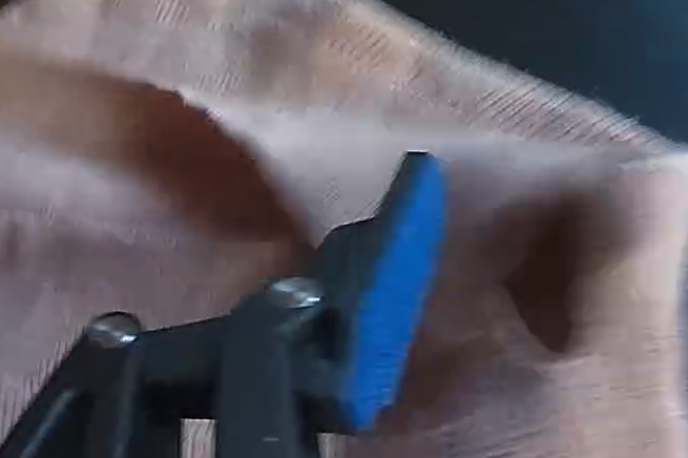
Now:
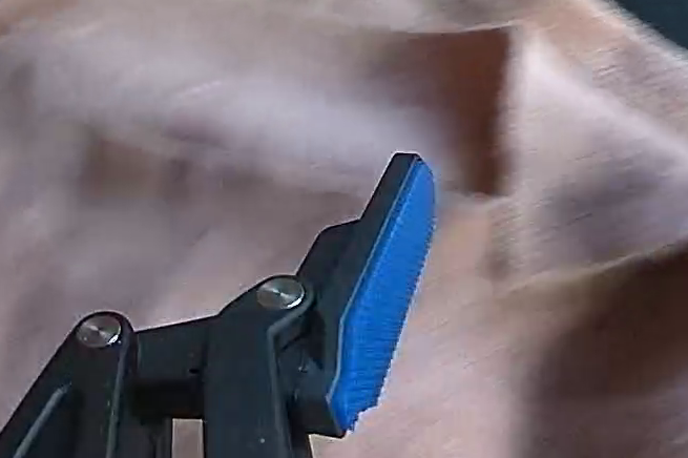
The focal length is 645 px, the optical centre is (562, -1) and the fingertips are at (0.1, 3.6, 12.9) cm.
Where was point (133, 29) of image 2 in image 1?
out of view
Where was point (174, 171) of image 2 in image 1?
[10, 238]
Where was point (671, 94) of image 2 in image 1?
[466, 105]
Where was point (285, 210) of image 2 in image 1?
[101, 263]
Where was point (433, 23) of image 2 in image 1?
[240, 63]
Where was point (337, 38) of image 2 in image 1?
[159, 88]
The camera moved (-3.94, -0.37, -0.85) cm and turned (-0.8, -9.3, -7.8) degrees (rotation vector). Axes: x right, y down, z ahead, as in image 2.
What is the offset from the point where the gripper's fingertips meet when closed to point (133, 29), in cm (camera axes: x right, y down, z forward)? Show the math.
In image 1: out of view, so can't triangulate
Depth ~ 27.4 cm
Right of the camera ~ -21.8 cm
Down from the camera ~ 1.6 cm
From the fingertips = (right, down, depth) - fingertips = (-21.8, 1.6, 27.4) - (0.1, 3.6, 12.9) = (-21.9, -2.0, 14.5) cm
Between the fingers? no
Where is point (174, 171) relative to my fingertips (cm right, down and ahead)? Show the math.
In image 1: (10, 238)
Lens distortion: too large to triangulate
Depth ~ 18.5 cm
Right of the camera ~ -13.2 cm
Down from the camera ~ 5.9 cm
From the fingertips = (right, down, depth) - fingertips = (-13.2, 5.9, 18.5) - (0.1, 3.6, 12.9) = (-13.3, 2.3, 5.6) cm
Between the fingers? no
